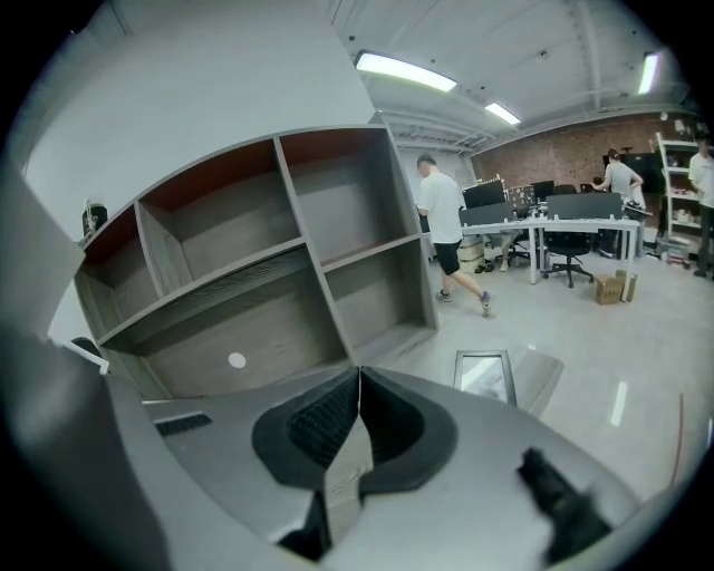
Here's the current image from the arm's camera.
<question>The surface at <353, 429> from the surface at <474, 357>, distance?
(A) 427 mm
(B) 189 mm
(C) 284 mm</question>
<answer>C</answer>
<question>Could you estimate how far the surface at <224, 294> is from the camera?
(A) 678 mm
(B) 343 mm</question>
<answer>B</answer>
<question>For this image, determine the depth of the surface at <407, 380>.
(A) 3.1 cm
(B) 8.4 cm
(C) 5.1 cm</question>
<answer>B</answer>
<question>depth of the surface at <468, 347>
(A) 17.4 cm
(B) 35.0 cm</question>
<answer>B</answer>
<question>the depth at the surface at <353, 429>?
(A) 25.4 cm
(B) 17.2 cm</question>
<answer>A</answer>
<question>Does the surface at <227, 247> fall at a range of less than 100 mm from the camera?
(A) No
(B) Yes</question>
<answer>A</answer>
